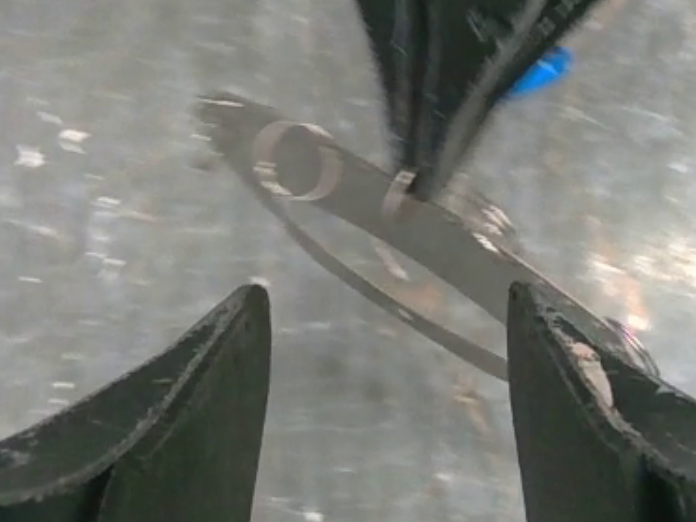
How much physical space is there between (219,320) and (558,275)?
253 mm

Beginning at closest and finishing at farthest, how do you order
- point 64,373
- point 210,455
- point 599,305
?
point 210,455 < point 599,305 < point 64,373

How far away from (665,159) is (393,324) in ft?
0.47

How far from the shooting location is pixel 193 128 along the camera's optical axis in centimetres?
40.6

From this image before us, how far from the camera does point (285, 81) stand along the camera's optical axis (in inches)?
15.81

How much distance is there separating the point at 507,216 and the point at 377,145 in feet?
0.23

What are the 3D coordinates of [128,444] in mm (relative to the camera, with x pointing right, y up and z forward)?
(-22, -18, 84)

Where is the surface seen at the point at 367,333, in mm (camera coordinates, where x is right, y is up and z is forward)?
(9, -32, 366)

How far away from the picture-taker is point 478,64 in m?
0.15

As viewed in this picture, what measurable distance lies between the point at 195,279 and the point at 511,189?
154 mm

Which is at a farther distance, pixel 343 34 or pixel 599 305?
pixel 343 34

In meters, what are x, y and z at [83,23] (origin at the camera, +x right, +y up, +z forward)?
(-0.141, 0.128, 0.433)

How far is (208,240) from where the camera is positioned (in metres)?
0.39

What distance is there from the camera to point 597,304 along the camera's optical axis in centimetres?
34.9

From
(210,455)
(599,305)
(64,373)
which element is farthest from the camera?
(64,373)

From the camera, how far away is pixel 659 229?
0.35 m

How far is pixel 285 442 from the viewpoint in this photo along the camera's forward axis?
0.36 m

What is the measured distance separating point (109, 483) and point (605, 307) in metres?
0.31

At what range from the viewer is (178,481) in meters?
0.09

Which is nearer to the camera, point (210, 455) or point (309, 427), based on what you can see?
point (210, 455)

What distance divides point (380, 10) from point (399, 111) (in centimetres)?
3.0

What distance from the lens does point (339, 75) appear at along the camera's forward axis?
1.300 feet

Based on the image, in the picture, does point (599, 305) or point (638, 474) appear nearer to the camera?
point (638, 474)
